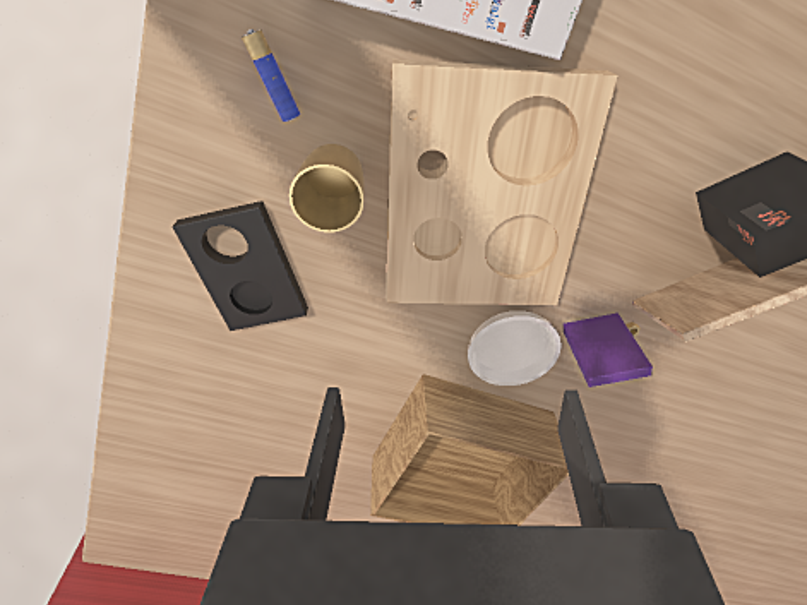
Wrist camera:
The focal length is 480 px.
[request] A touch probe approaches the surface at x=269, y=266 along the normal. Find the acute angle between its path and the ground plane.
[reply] 90°
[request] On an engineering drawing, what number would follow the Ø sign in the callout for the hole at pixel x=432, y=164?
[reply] 1.7 centimeters
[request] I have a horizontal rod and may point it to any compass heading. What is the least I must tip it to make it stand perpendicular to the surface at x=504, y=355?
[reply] 90°
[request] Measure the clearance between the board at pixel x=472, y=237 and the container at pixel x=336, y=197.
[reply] 1.4 centimeters
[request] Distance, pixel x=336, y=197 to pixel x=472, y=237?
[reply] 8.5 centimeters
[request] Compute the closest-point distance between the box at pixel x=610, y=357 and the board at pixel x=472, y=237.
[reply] 2.9 centimeters
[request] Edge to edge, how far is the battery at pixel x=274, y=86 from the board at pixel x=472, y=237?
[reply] 4.8 centimeters
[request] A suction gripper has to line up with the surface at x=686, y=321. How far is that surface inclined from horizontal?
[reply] 59°
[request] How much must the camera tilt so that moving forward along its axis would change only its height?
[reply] 37°
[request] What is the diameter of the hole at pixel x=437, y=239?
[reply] 3.0 centimeters
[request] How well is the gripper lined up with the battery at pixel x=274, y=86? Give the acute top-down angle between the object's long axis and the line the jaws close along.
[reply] 73°
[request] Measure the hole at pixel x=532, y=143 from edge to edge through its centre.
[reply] 5.0 centimeters
